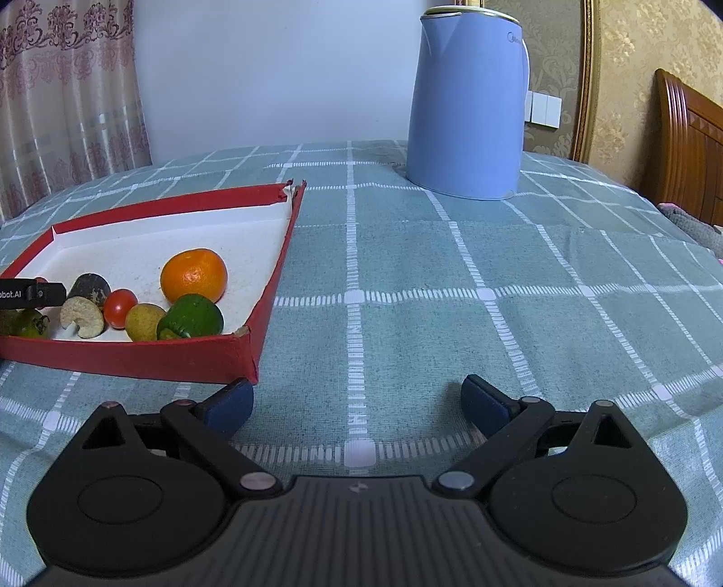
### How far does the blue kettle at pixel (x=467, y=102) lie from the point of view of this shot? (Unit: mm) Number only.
291

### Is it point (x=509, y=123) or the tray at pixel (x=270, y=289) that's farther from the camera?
point (x=509, y=123)

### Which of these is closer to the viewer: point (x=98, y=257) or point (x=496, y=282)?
point (x=496, y=282)

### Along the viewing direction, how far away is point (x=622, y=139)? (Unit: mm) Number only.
658

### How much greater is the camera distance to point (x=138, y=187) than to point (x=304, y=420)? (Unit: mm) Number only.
298

